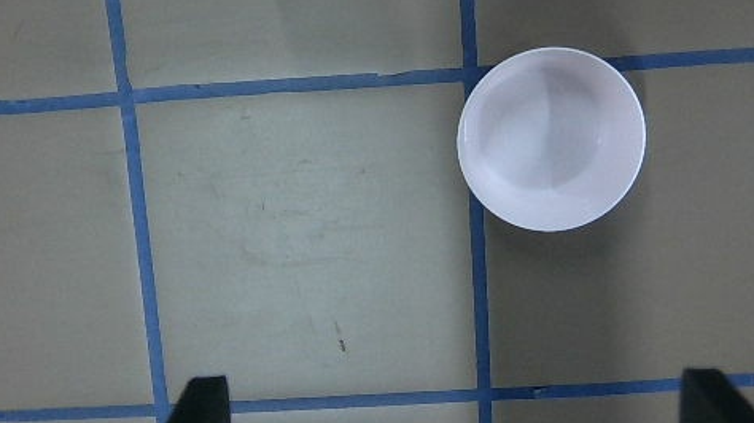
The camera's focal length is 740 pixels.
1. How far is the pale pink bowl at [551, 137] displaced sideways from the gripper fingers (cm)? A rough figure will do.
Right 9 cm
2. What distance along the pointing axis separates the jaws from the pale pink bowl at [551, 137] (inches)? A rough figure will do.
13 in
